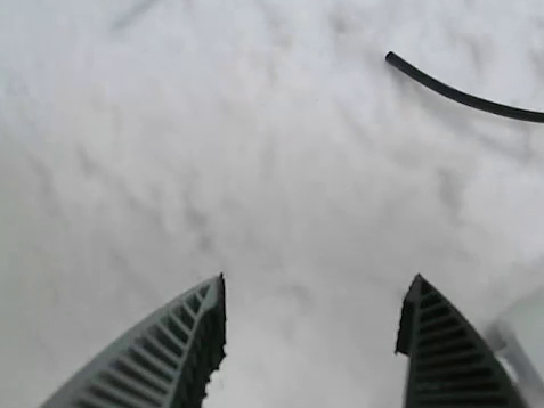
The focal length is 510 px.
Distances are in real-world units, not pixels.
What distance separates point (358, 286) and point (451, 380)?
9.7 centimetres

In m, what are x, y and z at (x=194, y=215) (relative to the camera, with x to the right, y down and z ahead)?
(-0.031, 0.005, 0.202)

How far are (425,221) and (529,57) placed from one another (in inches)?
2.68

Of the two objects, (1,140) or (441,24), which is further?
(1,140)

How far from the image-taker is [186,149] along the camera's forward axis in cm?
20.4

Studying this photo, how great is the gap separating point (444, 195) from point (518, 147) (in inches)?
1.18

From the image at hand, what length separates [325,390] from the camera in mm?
190

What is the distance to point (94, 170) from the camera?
21.0cm

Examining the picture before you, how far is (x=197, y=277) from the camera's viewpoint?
200mm

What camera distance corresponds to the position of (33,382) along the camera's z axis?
0.685 feet

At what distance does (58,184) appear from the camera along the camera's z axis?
212 millimetres

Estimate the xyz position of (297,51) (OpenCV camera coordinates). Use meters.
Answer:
(0.010, -0.059, 0.198)

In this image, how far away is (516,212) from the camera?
7.20 inches

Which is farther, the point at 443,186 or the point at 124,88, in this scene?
the point at 124,88

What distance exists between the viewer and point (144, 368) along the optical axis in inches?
3.64

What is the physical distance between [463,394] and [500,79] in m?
0.132

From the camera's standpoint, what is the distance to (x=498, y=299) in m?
0.182

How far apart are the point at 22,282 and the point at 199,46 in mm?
121

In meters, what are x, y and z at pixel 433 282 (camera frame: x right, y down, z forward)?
(0.058, 0.028, 0.186)

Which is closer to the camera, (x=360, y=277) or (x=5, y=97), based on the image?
(x=360, y=277)

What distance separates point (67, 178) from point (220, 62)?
79 mm
